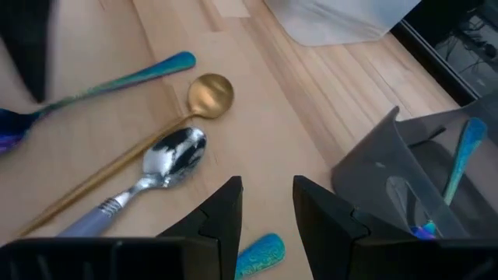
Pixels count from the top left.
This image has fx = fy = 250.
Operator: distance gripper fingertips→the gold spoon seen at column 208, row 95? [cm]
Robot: about 12.9 cm
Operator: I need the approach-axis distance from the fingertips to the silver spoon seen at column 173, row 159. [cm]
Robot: about 6.8 cm
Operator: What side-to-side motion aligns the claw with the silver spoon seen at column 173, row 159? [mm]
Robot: left 64 mm
